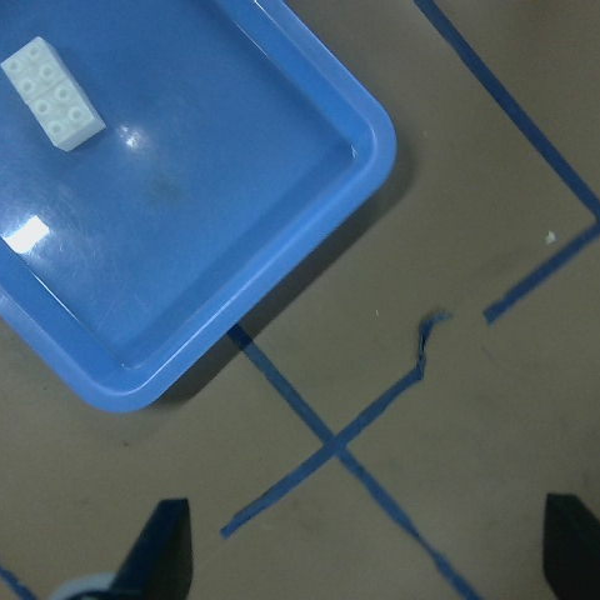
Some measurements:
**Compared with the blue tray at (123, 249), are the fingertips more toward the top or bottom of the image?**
bottom

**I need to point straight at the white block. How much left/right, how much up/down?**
left: 196 mm, up: 180 mm

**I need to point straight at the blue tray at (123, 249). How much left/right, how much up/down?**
left: 148 mm, up: 66 mm

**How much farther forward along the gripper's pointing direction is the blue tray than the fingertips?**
244 mm

